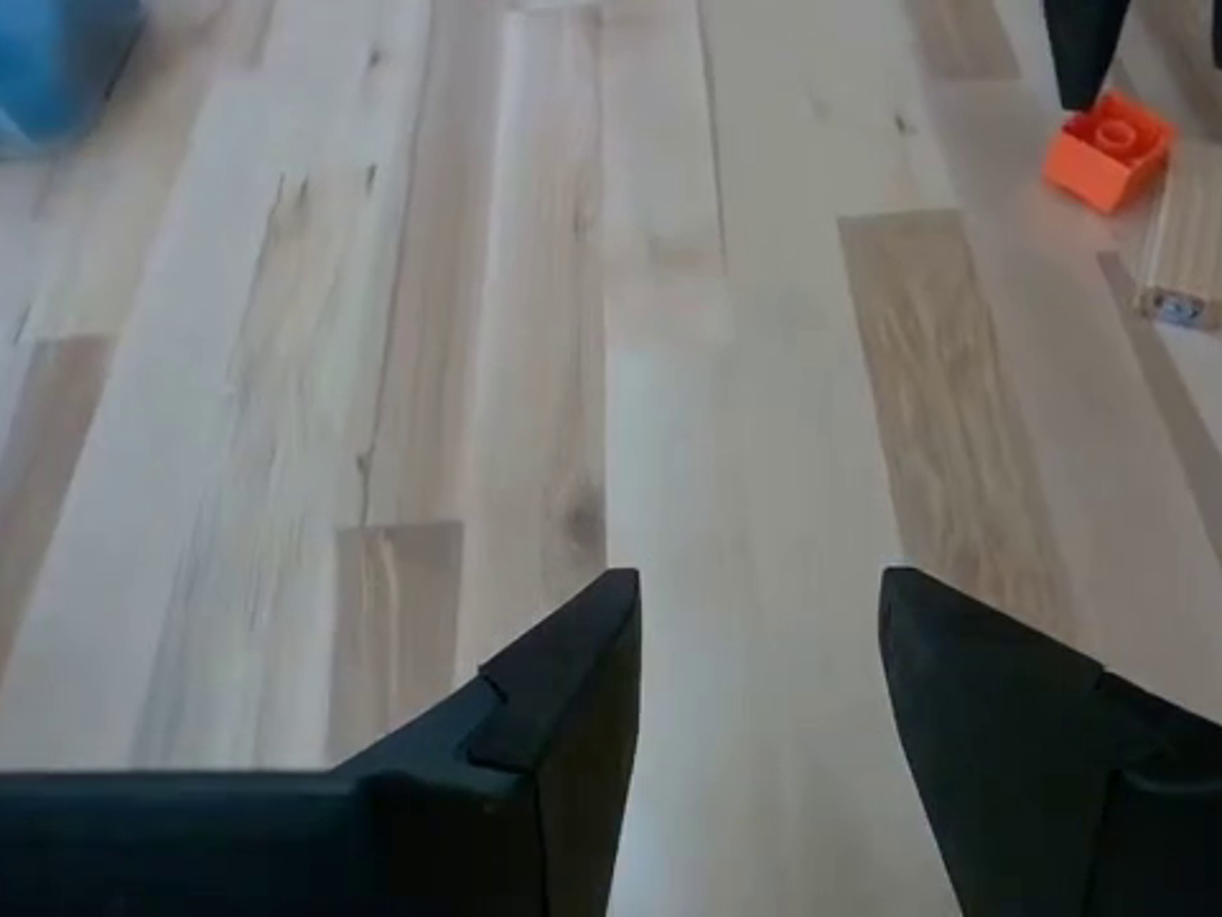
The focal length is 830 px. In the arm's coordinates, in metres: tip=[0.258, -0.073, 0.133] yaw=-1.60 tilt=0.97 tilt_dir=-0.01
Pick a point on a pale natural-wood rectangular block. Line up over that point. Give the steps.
Pale natural-wood rectangular block: pixel (1187, 276)
Where the gripper would land: (739, 820)
Error right in the image ≈ 0.153 m
Error up in the image ≈ 0.161 m
Image right, in the arm's axes = (cos(yaw), sin(yaw)) = (cos(-1.60), sin(-1.60)) = (-0.029, -1.000)
Image up, in the arm's axes = (-sin(yaw), cos(yaw)) = (1.000, -0.029)
Move = error right × image right + error up × image up = 0.153 × (-0.029, -1.000) + 0.161 × (1.000, -0.029) = (0.157, -0.158) m
New position = tip + move = (0.258, -0.073) + (0.157, -0.158) = (0.415, -0.231) m
Distance to move = √(0.157² + (-0.158)²) = 0.223 m
Lined up before moving (within 0.02 m)? 0.223 ≥ 0.02, so no
